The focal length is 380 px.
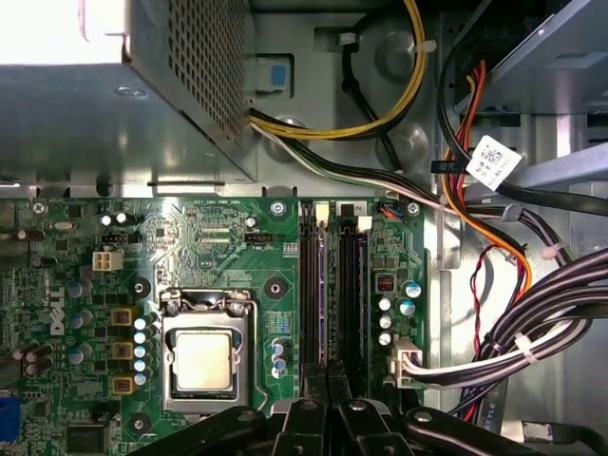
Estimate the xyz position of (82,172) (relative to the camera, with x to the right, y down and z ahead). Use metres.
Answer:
(-0.103, -0.028, 0.175)

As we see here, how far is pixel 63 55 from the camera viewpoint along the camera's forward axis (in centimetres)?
6.4

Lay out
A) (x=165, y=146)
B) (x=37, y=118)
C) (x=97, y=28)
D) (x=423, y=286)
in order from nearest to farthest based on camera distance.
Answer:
(x=97, y=28)
(x=37, y=118)
(x=165, y=146)
(x=423, y=286)

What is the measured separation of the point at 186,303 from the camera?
201 millimetres

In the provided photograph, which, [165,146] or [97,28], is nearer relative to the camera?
[97,28]

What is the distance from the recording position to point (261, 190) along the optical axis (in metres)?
0.21

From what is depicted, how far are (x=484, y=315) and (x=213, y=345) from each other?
5.99 inches

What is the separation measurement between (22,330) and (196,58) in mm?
192

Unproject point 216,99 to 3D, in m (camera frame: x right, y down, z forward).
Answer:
(-0.029, -0.045, 0.126)

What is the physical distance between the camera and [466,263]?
21.1 cm

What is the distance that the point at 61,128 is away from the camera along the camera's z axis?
0.10m

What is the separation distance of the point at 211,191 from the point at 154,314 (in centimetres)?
7.4

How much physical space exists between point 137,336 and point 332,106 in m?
0.17

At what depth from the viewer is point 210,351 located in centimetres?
19.8

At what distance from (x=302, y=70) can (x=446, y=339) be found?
0.566 feet

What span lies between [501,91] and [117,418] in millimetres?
258

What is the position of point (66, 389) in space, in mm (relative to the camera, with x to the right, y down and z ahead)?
(-130, 87, 205)

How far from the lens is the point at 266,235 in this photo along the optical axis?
203mm

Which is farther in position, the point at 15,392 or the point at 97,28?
the point at 15,392

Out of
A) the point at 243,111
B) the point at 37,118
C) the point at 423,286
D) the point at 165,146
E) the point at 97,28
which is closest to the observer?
the point at 97,28

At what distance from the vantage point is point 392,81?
0.21m

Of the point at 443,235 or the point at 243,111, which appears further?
the point at 443,235

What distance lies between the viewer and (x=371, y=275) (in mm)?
198
